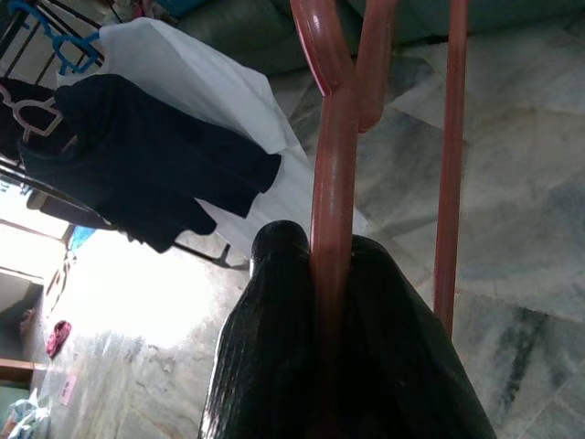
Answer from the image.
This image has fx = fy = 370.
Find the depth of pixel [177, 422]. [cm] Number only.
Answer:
114.8
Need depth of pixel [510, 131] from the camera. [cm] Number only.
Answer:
85.3
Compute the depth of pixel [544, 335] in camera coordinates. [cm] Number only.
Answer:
64.3
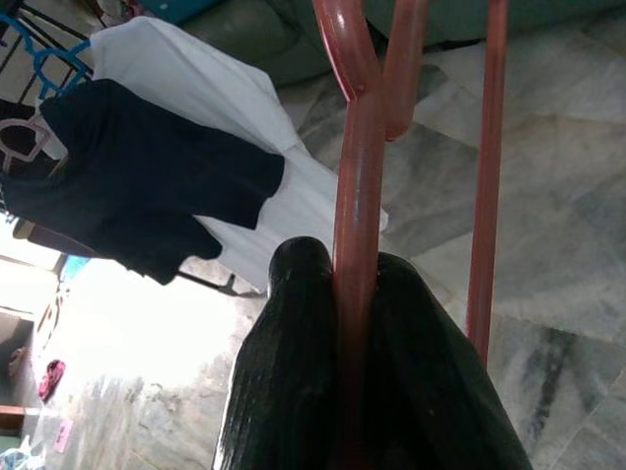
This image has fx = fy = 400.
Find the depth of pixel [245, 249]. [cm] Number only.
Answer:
92.7
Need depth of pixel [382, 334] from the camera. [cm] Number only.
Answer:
6.4
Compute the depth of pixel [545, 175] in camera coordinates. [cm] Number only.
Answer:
81.4
